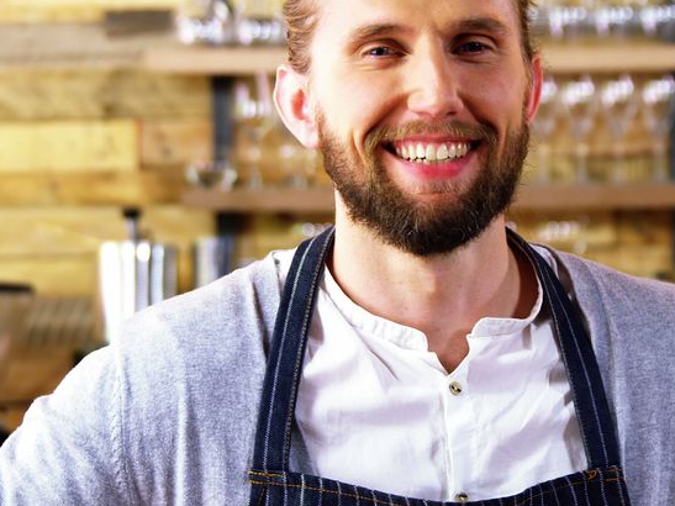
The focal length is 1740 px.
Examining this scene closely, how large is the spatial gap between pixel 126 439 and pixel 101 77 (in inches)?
107

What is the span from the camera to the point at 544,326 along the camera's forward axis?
169 centimetres

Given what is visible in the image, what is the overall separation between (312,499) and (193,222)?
8.63 ft

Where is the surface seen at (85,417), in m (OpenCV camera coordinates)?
(-0.22, 0.14, 1.51)

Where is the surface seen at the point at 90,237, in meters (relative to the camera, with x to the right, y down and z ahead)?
(-0.58, -0.04, 4.14)

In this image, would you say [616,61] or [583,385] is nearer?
[583,385]

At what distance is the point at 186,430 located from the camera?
1.53 meters

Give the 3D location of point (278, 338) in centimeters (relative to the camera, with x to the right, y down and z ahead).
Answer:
(-5, 8, 160)

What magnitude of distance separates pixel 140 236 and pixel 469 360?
2495 mm

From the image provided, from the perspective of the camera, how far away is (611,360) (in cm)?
165

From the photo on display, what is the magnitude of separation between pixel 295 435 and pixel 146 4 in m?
2.70

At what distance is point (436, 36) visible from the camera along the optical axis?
1.56 meters

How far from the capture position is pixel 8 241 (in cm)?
415

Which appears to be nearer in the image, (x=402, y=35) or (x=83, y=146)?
(x=402, y=35)

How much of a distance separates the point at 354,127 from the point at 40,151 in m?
2.67

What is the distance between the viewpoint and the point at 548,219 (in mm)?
4009

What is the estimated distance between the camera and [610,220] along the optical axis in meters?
4.06

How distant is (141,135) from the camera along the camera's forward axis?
415 centimetres

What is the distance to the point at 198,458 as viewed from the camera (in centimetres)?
153

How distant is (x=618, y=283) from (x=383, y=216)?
0.30m

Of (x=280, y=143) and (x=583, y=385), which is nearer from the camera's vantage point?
(x=583, y=385)
